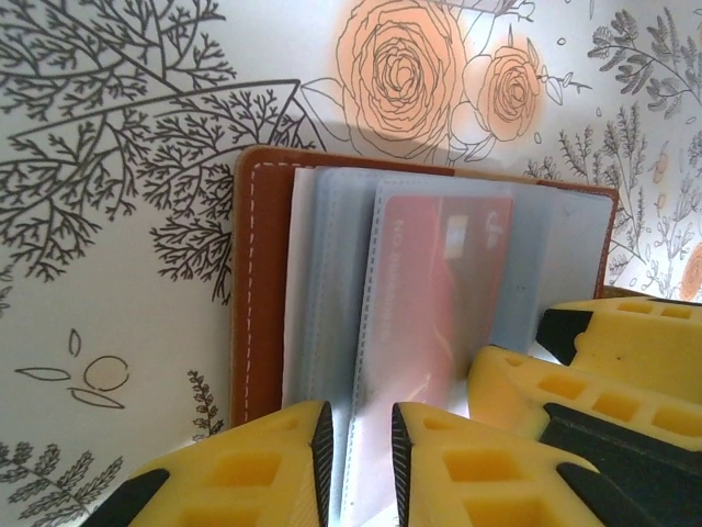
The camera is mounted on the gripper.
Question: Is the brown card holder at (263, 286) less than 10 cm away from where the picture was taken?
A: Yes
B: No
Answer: A: Yes

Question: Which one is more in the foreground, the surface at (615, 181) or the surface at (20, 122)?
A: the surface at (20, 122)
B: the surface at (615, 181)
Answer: A: the surface at (20, 122)

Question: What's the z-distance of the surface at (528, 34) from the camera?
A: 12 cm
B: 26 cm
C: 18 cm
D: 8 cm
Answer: A: 12 cm

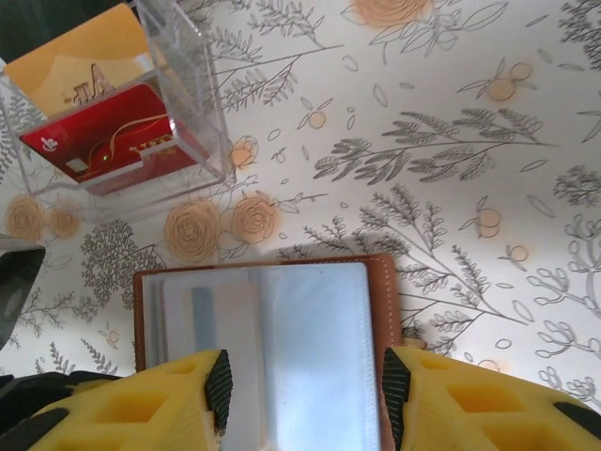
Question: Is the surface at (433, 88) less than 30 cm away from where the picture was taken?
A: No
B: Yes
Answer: B: Yes

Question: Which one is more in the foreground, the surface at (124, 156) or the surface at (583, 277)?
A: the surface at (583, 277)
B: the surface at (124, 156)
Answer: A: the surface at (583, 277)

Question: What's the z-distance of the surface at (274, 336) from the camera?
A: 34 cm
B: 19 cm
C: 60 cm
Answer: B: 19 cm

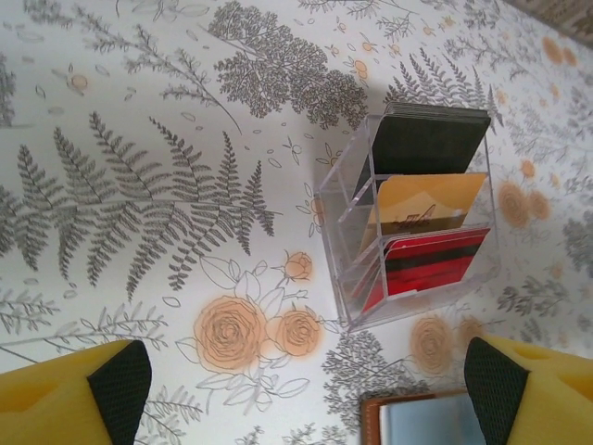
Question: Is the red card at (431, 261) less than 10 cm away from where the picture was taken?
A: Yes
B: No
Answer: B: No

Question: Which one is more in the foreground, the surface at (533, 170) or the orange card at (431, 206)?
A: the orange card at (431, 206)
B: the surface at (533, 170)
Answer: A: the orange card at (431, 206)

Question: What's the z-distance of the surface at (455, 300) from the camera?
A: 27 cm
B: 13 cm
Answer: A: 27 cm

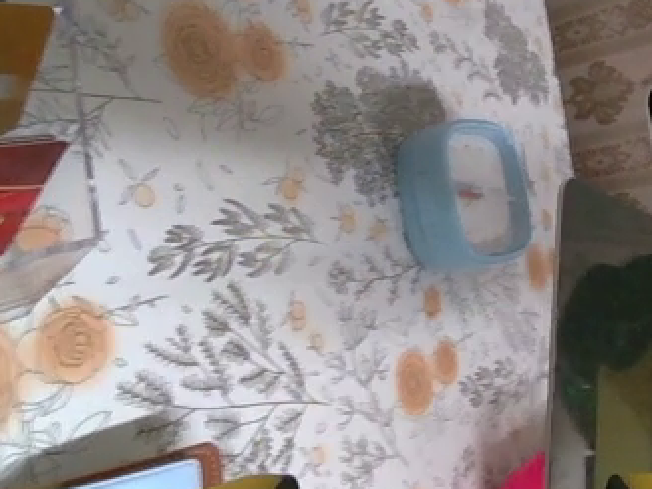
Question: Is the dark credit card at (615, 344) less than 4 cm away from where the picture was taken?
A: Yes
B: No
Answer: B: No

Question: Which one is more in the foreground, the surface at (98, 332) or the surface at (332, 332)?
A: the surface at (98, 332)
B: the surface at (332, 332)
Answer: A: the surface at (98, 332)

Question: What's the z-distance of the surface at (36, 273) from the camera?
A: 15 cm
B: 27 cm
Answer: B: 27 cm

